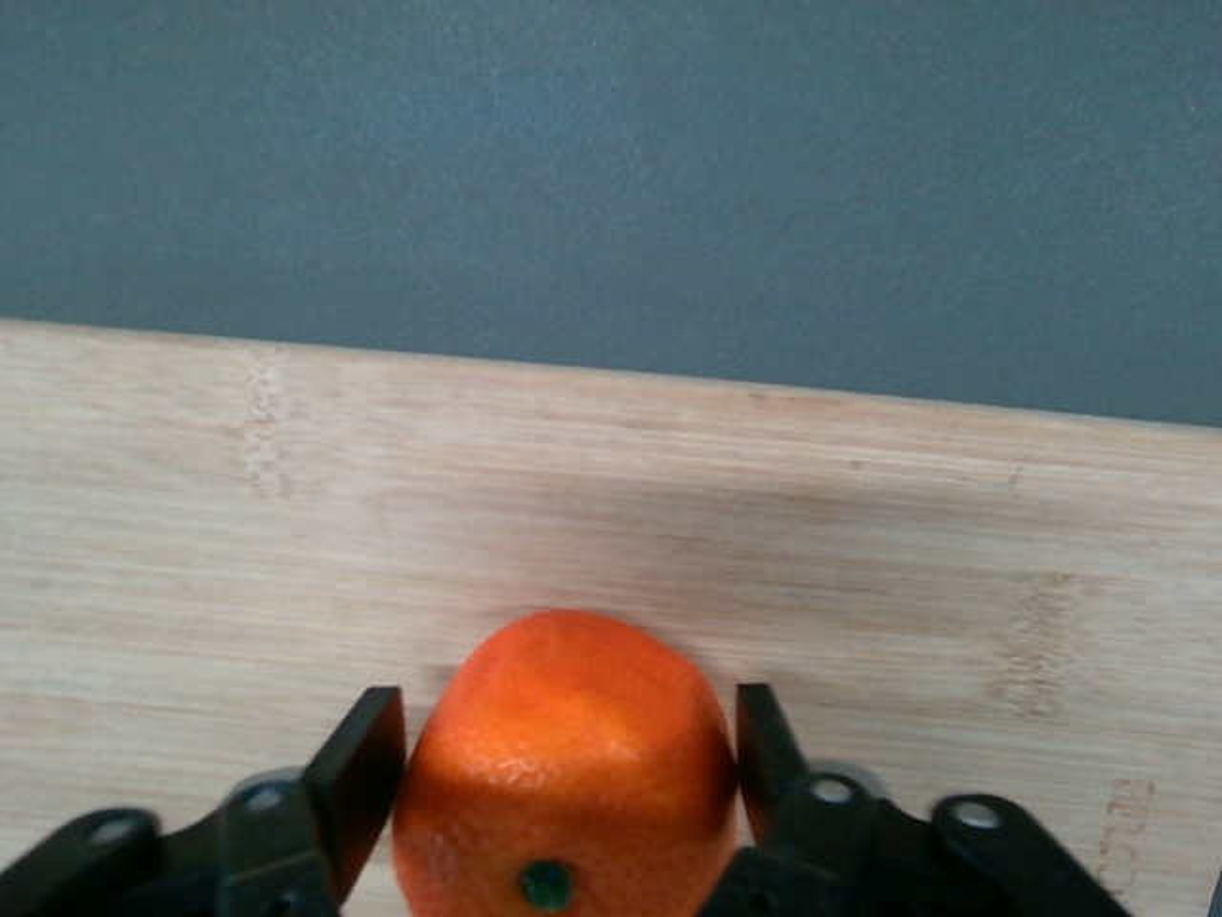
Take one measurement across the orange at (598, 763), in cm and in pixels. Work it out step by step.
Physical span ≈ 6.2 cm
Opposite edges: (409, 763), (736, 763)
Span in the image = 736 − 409 = 327 px
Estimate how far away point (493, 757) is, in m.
0.128
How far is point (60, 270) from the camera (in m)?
0.176
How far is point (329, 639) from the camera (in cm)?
17.7
